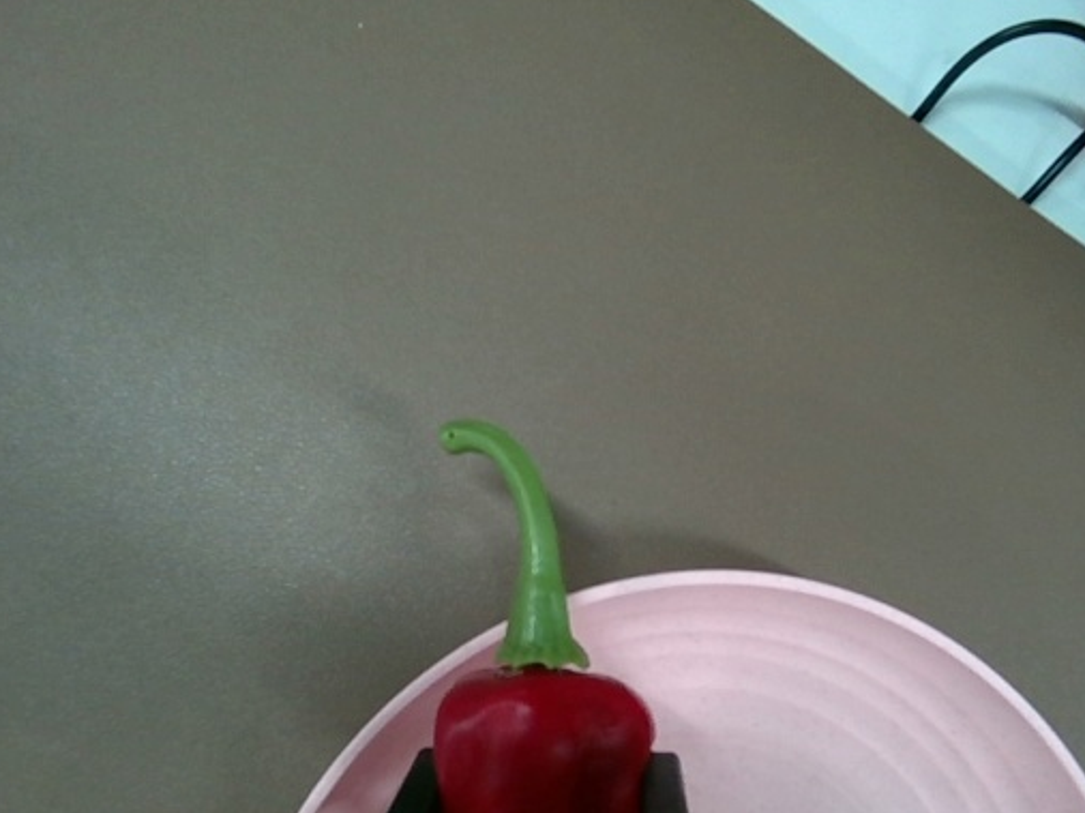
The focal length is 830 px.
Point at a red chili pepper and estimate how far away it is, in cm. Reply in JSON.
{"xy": [541, 743], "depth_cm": 13.5}
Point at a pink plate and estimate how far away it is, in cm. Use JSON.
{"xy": [841, 738], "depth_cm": 19.7}
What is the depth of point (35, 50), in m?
0.196
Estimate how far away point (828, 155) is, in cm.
22.2
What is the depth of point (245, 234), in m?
0.199
